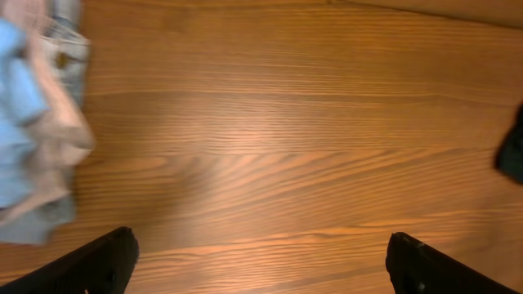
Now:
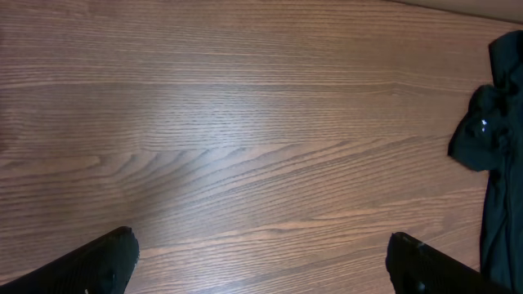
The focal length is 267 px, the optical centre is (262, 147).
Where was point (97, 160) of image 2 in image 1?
[164, 161]
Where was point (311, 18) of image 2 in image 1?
[358, 32]
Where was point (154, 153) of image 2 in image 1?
[213, 156]
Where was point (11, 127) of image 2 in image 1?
[95, 129]
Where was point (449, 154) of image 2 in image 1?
[495, 167]
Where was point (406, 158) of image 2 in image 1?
[449, 170]
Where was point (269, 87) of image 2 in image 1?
[318, 97]
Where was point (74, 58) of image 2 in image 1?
[148, 69]
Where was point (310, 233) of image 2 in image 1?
[354, 240]
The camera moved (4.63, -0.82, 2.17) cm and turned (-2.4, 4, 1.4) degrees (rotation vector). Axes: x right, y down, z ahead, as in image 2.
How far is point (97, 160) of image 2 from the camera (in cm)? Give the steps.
In image 1: (164, 161)
Lens distortion: small
Without the rotation = (164, 161) rotated by (2.4, -4, -1.4) degrees = (143, 153)
Disparity in x = 143 - 97 = 46 px
Pixels from centre = 143 - 262 = -119 px
Depth = (focal length * move right - pixels from centre * move ahead) / disparity = (267 * 4.63 - (-119) * 2.17) / 46 = (1236.21 - (-258.23)) / 46 = 1494.44 / 46 = 32.5 cm
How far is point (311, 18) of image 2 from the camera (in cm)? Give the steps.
In image 1: (358, 32)
Lens distortion: small
Without the rotation = (358, 32) rotated by (2.4, -4, -1.4) degrees = (336, 19)
Disparity in x = 336 - 311 = 25 px
Pixels from centre = 336 - 262 = 74 px
Depth = (focal length * move right - pixels from centre * move ahead) / disparity = (267 * 4.63 - 74 * 2.17) / 25 = (1236.21 - 160.58) / 25 = 1075.63 / 25 = 43.0 cm
